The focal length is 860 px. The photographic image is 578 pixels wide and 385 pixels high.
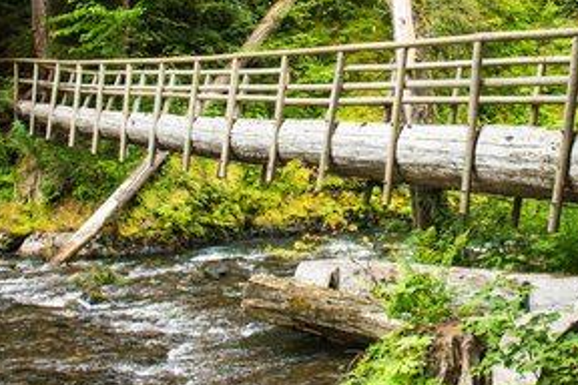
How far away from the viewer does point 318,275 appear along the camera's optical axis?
32.3 feet

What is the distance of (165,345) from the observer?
33.6 feet

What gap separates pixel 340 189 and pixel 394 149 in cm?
844

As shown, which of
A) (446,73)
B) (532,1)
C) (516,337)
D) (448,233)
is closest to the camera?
(516,337)

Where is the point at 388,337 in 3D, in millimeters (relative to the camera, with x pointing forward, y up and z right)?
(7417, -1243, 860)

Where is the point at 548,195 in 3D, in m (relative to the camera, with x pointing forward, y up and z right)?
(7.84, -0.04, 2.43)

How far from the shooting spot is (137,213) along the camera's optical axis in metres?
17.2

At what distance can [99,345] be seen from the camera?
10420 mm

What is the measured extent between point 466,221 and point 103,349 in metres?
4.55

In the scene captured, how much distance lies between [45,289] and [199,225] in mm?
4043

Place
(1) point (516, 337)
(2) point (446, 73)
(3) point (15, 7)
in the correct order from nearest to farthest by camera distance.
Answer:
(1) point (516, 337), (2) point (446, 73), (3) point (15, 7)

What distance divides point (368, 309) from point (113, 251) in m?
8.72

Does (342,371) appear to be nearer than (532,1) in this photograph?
Yes

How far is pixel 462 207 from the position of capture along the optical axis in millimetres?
8527

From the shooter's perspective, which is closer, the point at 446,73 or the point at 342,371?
the point at 342,371

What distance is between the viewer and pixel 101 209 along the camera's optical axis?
657 inches

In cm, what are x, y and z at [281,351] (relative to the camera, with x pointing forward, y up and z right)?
(958, -173, -5)

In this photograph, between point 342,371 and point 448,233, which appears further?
point 448,233

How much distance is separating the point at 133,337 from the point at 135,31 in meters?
10.9

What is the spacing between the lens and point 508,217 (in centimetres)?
1149

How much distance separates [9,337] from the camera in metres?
11.0

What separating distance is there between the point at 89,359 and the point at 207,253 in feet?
19.8

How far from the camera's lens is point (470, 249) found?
10788mm
